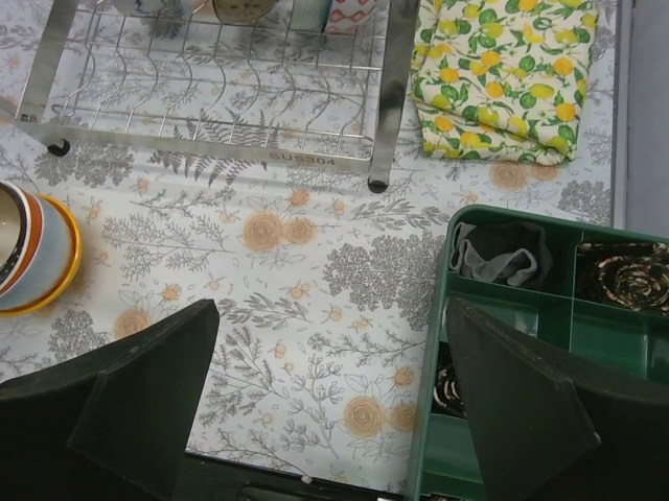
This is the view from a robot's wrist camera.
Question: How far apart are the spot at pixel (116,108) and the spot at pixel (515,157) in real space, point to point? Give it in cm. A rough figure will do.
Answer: 47 cm

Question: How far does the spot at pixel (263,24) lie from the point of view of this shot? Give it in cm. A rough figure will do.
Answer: 51 cm

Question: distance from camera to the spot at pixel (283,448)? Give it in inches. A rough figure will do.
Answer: 16 in

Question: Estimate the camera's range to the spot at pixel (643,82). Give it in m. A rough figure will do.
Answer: 0.48 m

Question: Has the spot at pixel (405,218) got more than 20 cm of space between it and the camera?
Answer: Yes

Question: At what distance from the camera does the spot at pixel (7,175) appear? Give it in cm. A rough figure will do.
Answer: 48 cm

